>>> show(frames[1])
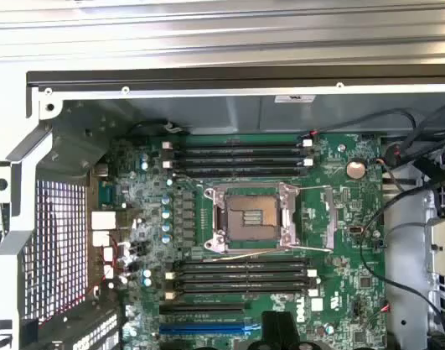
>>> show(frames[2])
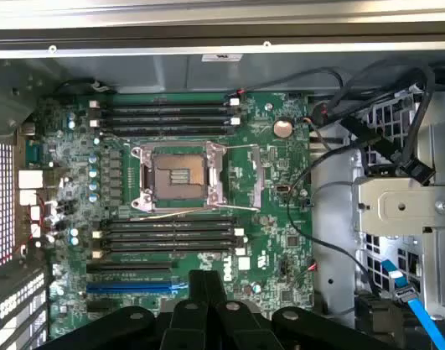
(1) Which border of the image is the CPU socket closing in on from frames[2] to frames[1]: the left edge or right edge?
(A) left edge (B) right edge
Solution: (B)
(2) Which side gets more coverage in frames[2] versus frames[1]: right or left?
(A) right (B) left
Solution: (A)
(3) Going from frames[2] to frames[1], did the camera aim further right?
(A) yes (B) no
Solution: (B)
